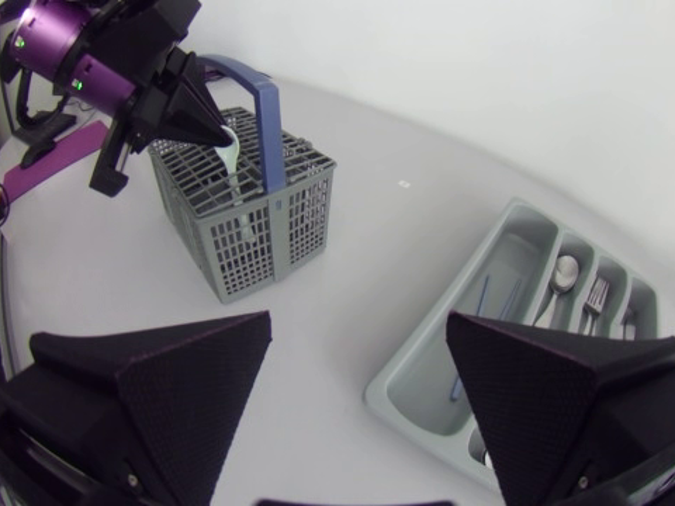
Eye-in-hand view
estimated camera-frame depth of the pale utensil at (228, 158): 25.7 centimeters
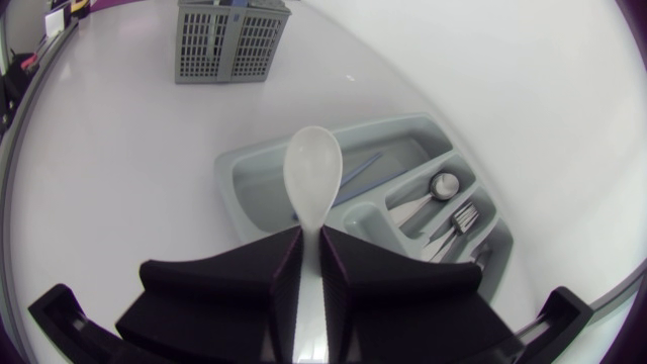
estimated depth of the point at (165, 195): 17.8 centimeters
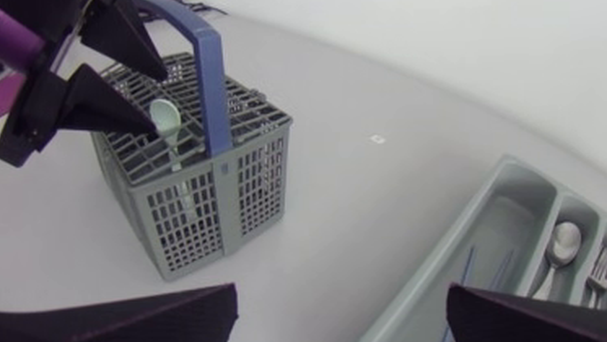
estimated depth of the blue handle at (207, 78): 23.2 centimeters
